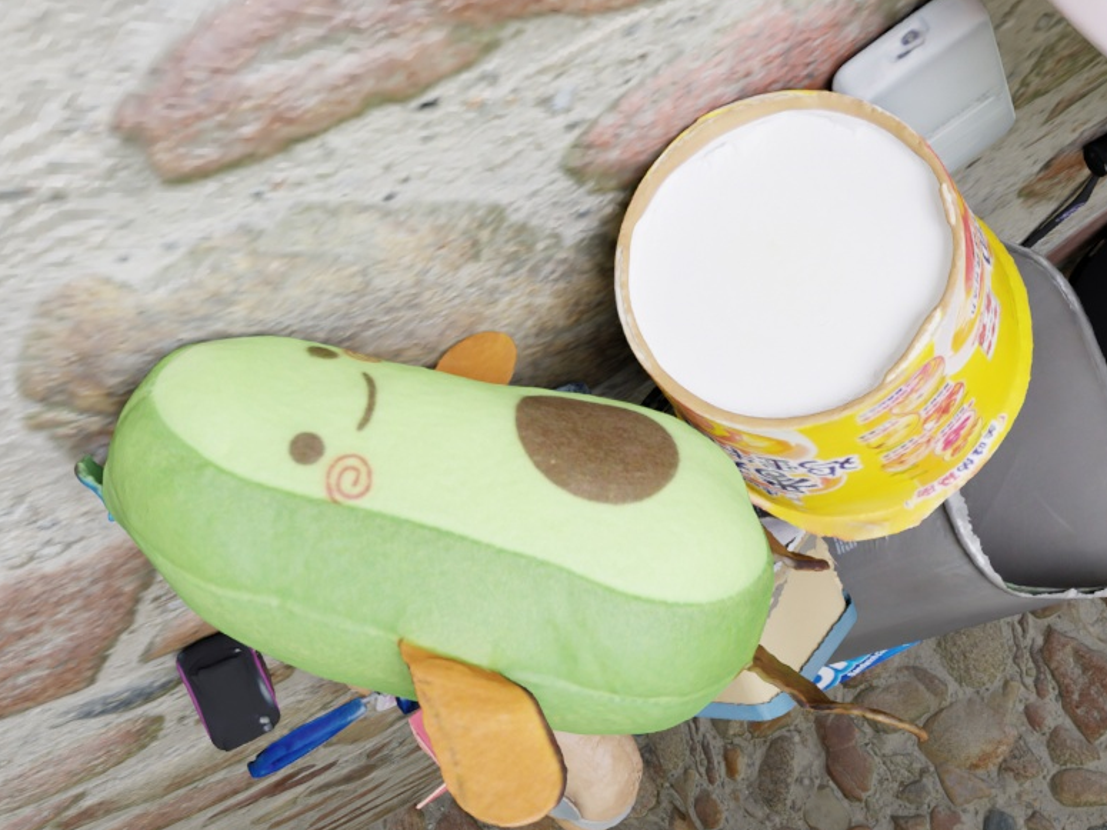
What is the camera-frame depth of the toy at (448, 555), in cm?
38.7
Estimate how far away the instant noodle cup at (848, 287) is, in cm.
44.2
